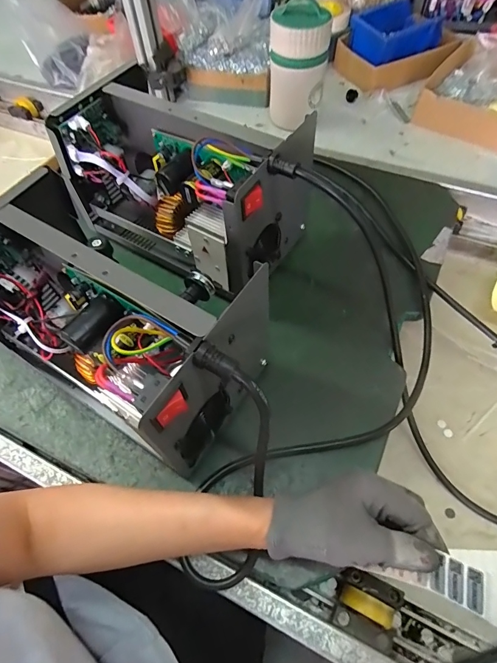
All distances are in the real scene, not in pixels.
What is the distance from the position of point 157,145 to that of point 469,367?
19.66 inches

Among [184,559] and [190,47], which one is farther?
[190,47]

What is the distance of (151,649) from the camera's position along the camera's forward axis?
0.327 metres

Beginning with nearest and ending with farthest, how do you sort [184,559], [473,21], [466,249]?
[184,559] → [466,249] → [473,21]

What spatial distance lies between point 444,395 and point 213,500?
354 mm

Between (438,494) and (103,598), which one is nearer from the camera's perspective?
(103,598)

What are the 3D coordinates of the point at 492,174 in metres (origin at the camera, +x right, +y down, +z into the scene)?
(0.400, -0.254, 0.627)

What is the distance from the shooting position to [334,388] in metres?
0.418

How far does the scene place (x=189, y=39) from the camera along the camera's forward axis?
727 millimetres

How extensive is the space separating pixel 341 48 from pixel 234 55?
0.236m

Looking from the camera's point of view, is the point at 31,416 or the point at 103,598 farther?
the point at 31,416

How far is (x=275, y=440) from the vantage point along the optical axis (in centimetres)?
37.5

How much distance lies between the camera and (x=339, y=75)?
0.794m

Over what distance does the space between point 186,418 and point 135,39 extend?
69.6 centimetres

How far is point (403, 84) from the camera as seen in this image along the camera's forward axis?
0.770m

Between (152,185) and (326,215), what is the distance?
24.9cm

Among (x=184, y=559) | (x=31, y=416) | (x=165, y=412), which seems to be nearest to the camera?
(x=165, y=412)

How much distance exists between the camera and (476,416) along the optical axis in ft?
1.585

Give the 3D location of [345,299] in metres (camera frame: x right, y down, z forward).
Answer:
(0.124, -0.039, 0.483)

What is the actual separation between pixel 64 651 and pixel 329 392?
309 millimetres

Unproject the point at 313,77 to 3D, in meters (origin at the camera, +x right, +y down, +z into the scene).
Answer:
(0.110, -0.427, 0.653)

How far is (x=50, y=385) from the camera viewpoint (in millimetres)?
434

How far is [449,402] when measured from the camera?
0.493 meters
